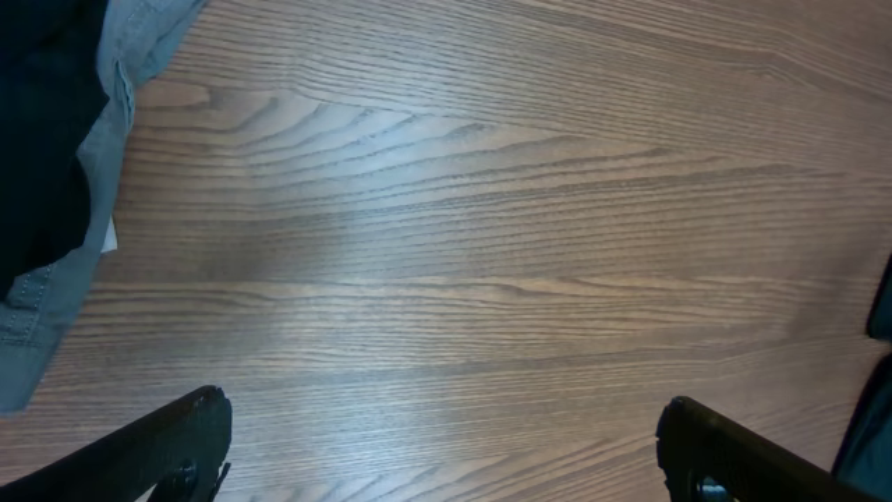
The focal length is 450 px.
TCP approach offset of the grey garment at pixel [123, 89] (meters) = 0.164
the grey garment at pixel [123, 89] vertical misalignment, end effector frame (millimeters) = 47 up
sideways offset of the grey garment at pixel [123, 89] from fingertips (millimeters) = 160 left
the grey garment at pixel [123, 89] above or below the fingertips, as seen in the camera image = above
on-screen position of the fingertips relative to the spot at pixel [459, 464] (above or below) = above
